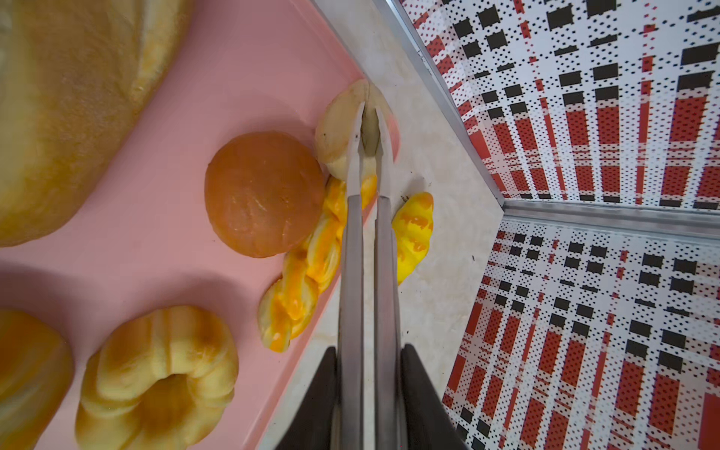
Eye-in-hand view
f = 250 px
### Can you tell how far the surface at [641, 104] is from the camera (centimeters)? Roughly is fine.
In camera coordinates, the surface at [641, 104] has a depth of 30 cm.

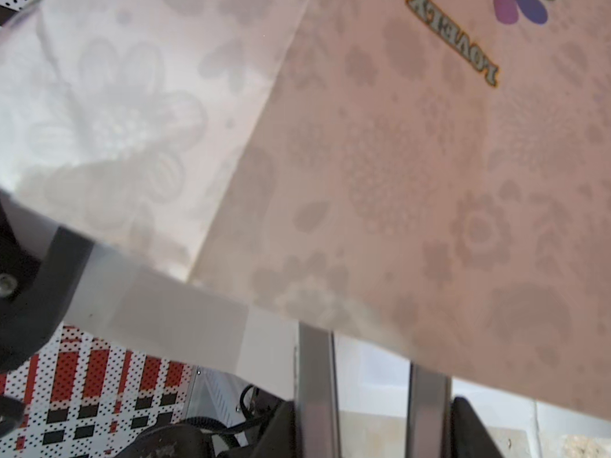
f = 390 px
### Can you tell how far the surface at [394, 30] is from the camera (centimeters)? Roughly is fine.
In camera coordinates, the surface at [394, 30] has a depth of 9 cm.

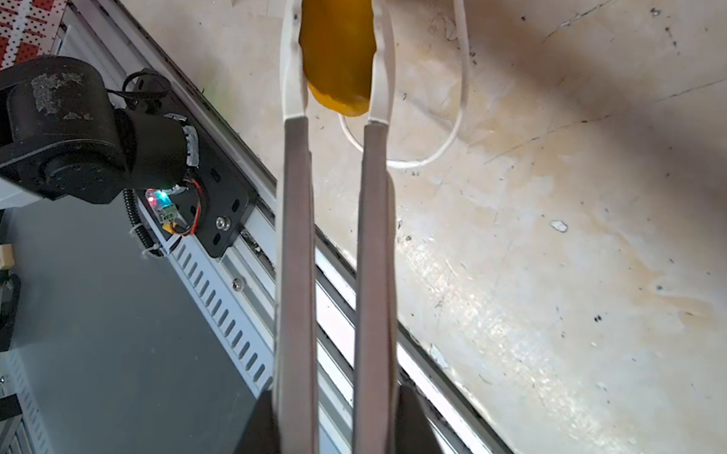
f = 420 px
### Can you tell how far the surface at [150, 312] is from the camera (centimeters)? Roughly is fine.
In camera coordinates, the surface at [150, 312] has a depth of 41 cm.

